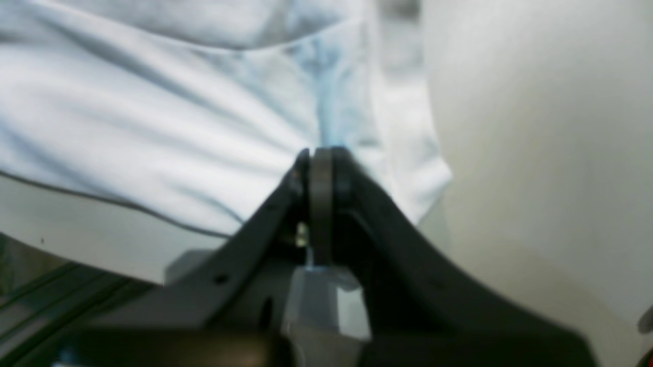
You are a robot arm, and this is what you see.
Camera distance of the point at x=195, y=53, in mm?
128mm
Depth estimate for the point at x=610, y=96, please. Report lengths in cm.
12cm
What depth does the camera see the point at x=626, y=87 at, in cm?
12cm
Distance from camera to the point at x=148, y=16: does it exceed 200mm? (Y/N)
N
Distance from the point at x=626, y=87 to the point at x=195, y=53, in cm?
19cm
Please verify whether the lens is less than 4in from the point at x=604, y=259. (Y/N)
N
